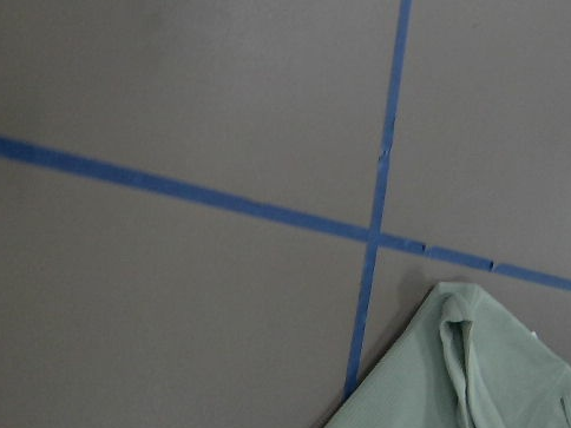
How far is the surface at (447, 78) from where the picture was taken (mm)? 440 millimetres.
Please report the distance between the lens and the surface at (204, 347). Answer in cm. 31.6 centimetres.
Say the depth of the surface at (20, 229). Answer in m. 0.267 metres.
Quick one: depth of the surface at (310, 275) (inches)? 14.1 inches.
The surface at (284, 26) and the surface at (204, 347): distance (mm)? 209 millimetres.
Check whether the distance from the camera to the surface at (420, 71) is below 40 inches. Yes.
